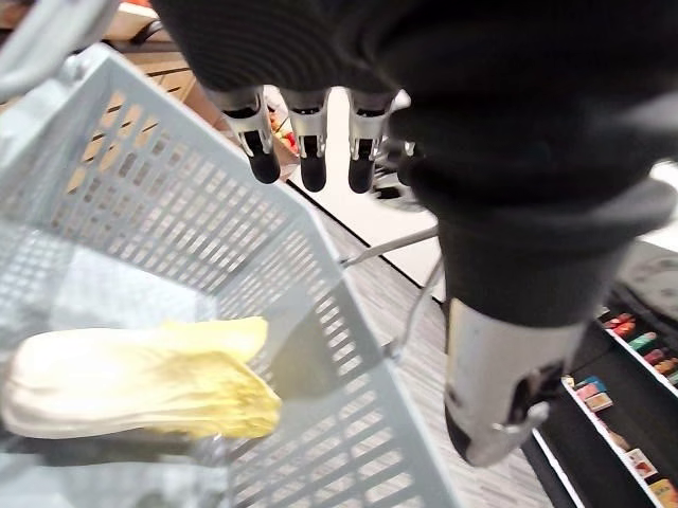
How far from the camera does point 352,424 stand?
0.22 metres

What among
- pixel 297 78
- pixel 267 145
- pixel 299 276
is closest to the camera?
pixel 297 78

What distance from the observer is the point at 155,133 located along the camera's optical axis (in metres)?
0.28

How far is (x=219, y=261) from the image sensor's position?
37.0 centimetres

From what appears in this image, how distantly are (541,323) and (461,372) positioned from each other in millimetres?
35

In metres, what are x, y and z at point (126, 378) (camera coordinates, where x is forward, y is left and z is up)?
(0.186, 0.128, -0.067)

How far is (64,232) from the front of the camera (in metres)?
0.29

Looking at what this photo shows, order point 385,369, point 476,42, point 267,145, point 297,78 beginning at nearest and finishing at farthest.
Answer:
1. point 476,42
2. point 297,78
3. point 267,145
4. point 385,369

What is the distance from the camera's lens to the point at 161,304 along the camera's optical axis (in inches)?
13.25

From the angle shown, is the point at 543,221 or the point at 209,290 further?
the point at 209,290

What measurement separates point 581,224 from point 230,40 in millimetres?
79

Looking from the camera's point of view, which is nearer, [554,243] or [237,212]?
[554,243]

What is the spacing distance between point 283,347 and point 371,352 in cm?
10.1

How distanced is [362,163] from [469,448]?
0.14 m

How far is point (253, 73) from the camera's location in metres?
0.07

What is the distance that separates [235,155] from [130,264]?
16.1 cm

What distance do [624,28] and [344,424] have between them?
0.775 feet

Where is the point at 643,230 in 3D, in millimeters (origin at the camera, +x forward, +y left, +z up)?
(65, -60, 7)

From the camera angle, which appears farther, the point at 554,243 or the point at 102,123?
the point at 102,123

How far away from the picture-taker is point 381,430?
0.21m

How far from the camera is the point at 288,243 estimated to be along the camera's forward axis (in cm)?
34.7

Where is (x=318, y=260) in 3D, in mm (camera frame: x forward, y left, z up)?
(307, 28, 2)

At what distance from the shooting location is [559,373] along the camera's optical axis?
0.321ft
